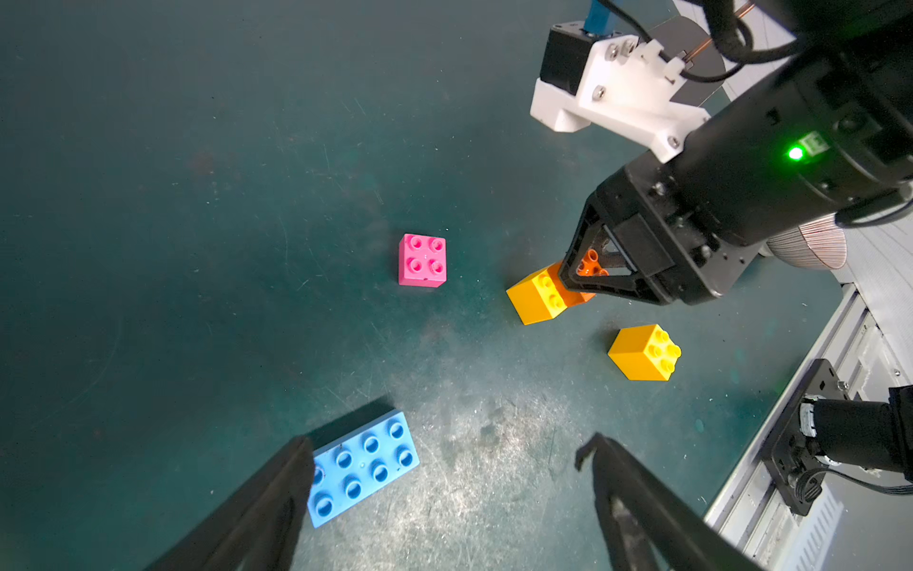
In this photo, the way the yellow brick at (645, 353) must go, left or right, to reach the blue brick at (363, 460) is left.
With respect to the pink square studded plastic brick at (423, 251), the fingertips show up on the right side of the frame.
Sliding the blue brick at (363, 460) over to the pink square studded plastic brick at (423, 251) would move it in the image in this vertical direction: up.
